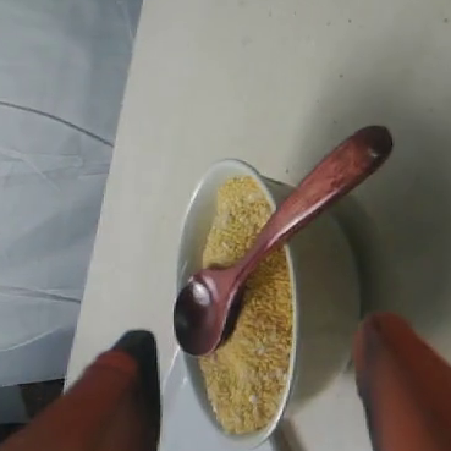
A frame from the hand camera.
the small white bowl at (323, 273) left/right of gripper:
right
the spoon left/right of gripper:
left
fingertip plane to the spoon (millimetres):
147
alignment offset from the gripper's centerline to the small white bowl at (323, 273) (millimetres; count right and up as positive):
(26, -31)
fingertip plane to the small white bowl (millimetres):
109
